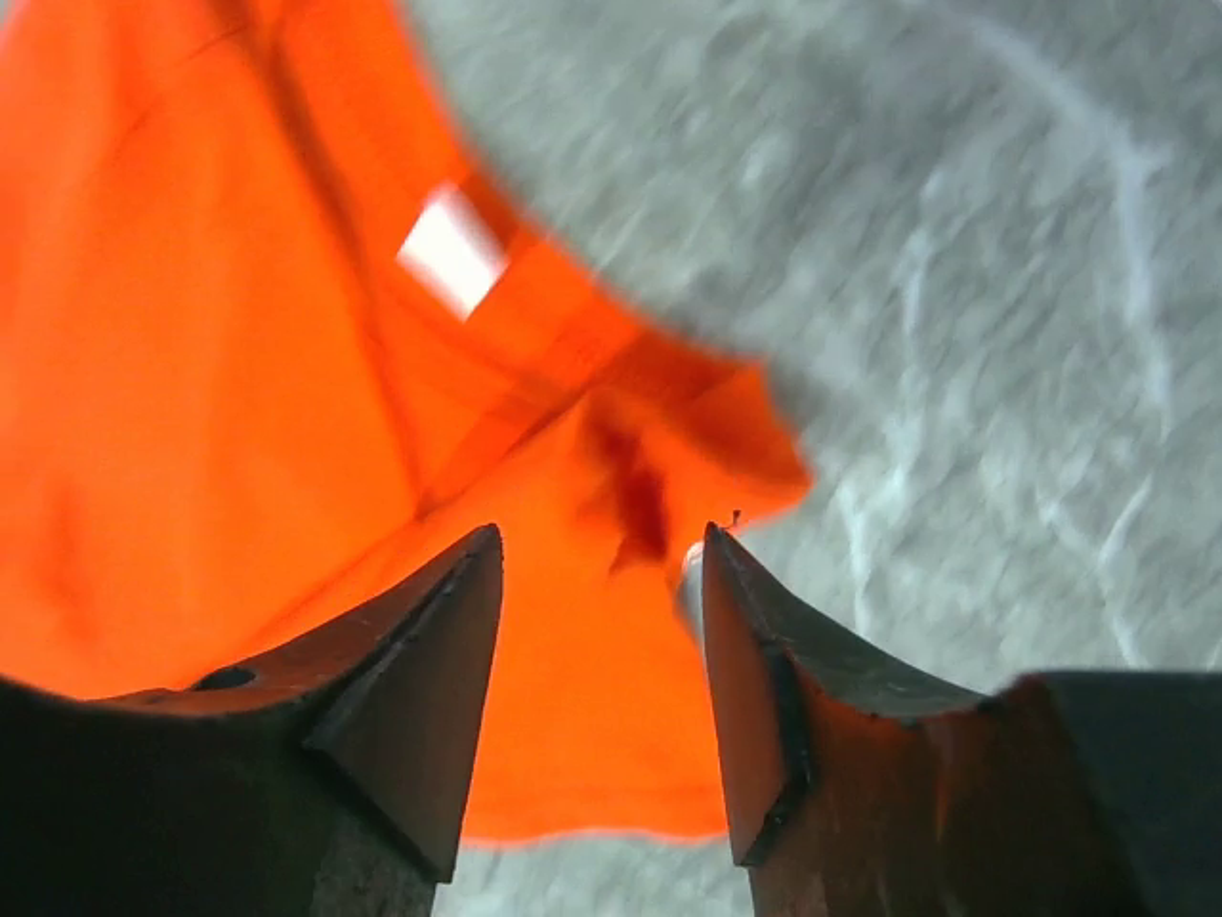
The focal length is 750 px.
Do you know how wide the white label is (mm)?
Approximately 27 millimeters
